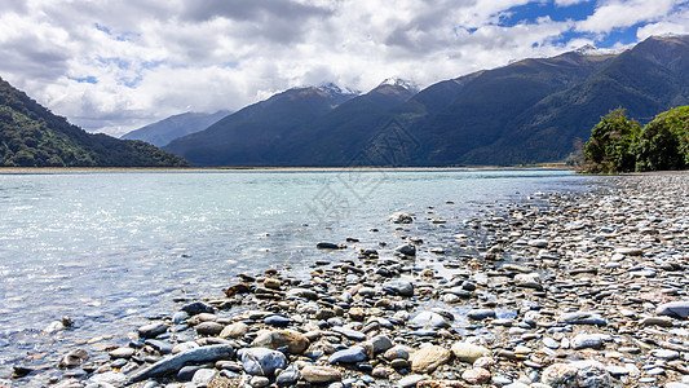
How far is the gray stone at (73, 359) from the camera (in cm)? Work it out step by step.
Edge pixels: (59, 367), (86, 351)
Actual span ≈ 38.0 cm
Span in the image = sqrt((86 - 59)^2 + (367 - 351)^2) = 31 px
Focal length ≈ 370 px
Distance = focal length * actual span / span in the image = 370 * 38.0 / 31 = 453.5 cm
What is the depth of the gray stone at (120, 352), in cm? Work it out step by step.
Edge pixels: (108, 352), (135, 352)
Actual span ≈ 33.6 cm
Span in the image = 135 - 108 = 27 px
Distance = focal length * actual span / span in the image = 370 * 33.6 / 27 = 460.4 cm
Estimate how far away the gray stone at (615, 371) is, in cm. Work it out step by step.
Edge pixels: (606, 369), (629, 372)
Actual span ≈ 23.5 cm
Span in the image = sqrt((629 - 606)^2 + (372 - 369)^2) = 23 px
Distance = focal length * actual span / span in the image = 370 * 23.5 / 23 = 378.0 cm
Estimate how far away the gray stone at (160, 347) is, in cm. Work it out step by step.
Edge pixels: (144, 343), (172, 349)
Actual span ≈ 36.2 cm
Span in the image = sqrt((172 - 144)^2 + (349 - 343)^2) = 29 px
Distance = focal length * actual span / span in the image = 370 * 36.2 / 29 = 461.9 cm
